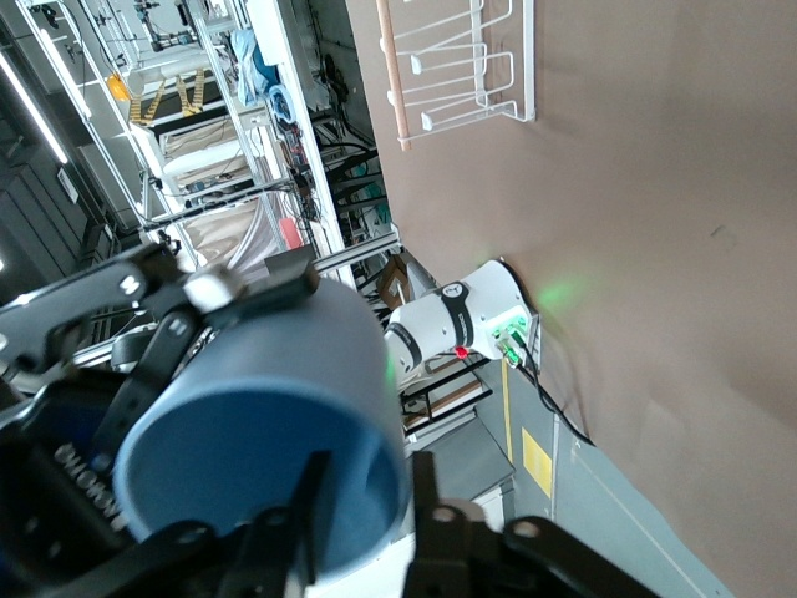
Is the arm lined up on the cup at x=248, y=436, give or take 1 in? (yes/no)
No.

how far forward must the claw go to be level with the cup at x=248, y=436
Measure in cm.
2.5 cm.

